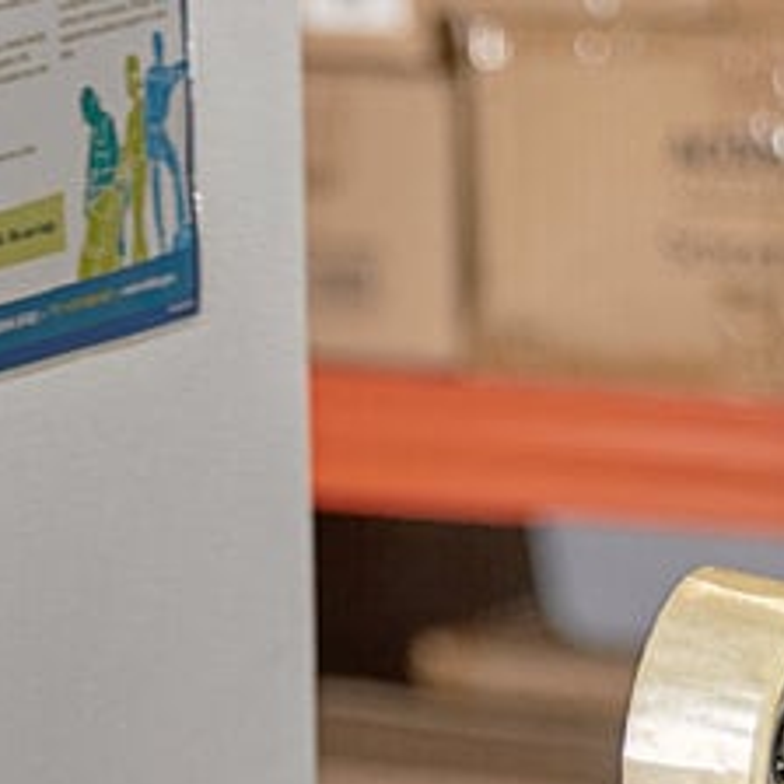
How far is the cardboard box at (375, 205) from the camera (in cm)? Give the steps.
Edges: (377, 59), (385, 363)
Real size ≈ 23.1 cm
Apparent size = √((385 − 377)² + (363 − 59)²) = 304 px
Focal length ≈ 7460 px
Depth = focal length × real size / apparent size = 7460 × 23.1 / 304 = 566.9 cm
